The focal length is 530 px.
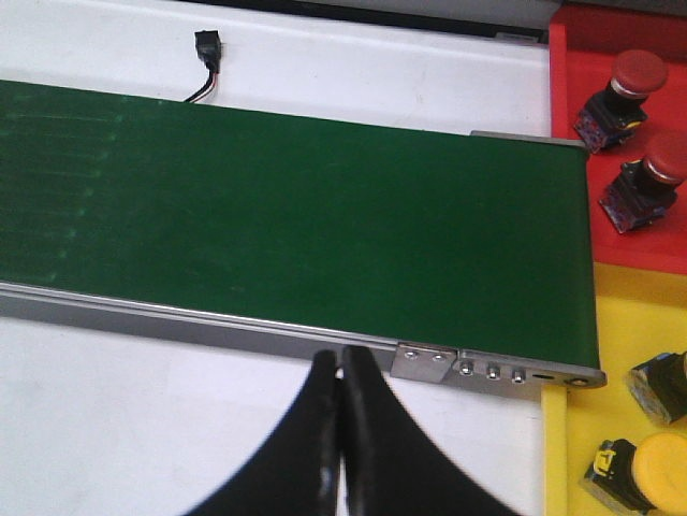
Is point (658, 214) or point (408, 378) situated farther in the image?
point (658, 214)

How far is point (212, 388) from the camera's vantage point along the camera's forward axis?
0.350 meters

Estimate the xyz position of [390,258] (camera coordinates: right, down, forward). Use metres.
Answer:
(0.030, 0.008, 0.316)

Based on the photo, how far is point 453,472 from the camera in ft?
0.228

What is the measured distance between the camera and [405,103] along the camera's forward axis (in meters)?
0.460

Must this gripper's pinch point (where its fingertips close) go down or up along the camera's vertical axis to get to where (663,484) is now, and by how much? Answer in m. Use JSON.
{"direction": "down", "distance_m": 0.081}

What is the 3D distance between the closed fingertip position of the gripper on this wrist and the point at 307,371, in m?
0.246

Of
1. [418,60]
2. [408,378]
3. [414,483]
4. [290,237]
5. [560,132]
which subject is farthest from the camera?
[418,60]

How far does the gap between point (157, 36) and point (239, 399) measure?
34.7 cm

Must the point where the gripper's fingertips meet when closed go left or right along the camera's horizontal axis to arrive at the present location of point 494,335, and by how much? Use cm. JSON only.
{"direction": "right", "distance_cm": 8.3}

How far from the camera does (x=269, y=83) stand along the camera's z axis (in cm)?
47.1

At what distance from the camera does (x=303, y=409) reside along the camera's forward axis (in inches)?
3.42

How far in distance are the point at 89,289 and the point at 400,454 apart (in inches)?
10.97

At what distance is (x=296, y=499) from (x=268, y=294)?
9.68 inches

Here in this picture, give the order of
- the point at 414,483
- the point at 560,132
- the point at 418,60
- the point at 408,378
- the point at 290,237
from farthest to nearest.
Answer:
1. the point at 418,60
2. the point at 560,132
3. the point at 408,378
4. the point at 290,237
5. the point at 414,483

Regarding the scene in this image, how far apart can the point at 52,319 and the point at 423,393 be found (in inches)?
9.93

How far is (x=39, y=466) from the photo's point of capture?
1.077ft

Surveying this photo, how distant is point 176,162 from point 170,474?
0.641 ft

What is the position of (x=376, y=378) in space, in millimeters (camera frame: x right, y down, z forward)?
(7, 24, 97)

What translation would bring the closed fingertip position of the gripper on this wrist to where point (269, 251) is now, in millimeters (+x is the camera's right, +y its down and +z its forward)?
(-45, -29, 202)

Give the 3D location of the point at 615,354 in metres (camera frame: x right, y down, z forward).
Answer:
(0.185, 0.073, 0.357)

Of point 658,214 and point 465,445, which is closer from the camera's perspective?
point 465,445

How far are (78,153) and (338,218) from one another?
0.177m

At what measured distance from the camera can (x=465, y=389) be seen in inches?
13.77

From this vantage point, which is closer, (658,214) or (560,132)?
(658,214)

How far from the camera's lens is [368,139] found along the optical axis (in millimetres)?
355

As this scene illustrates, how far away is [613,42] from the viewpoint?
1.543 feet
